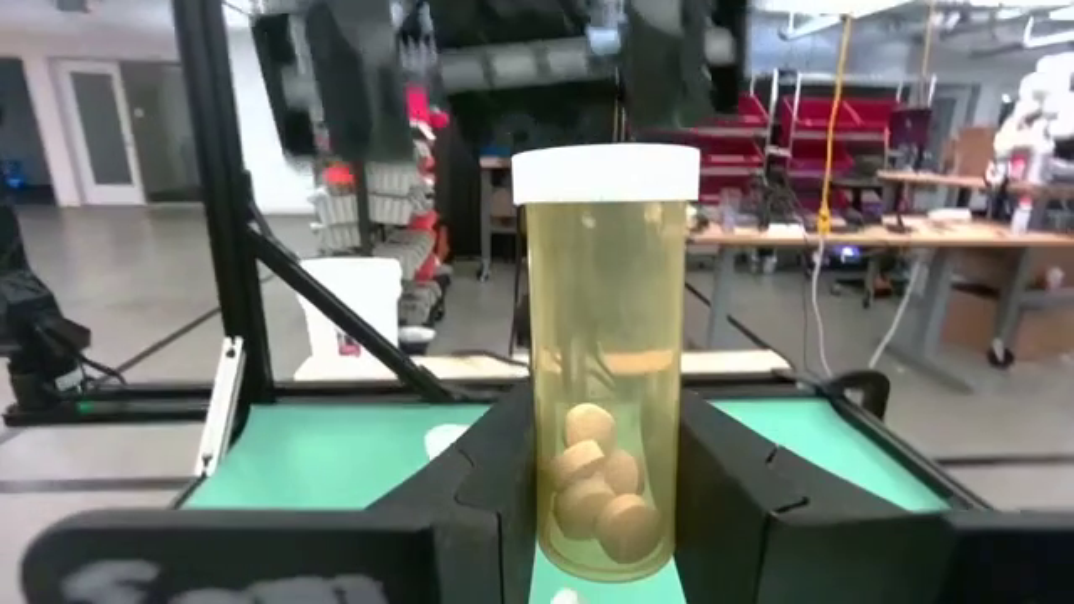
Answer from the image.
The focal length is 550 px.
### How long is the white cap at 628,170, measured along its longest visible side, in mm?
25mm

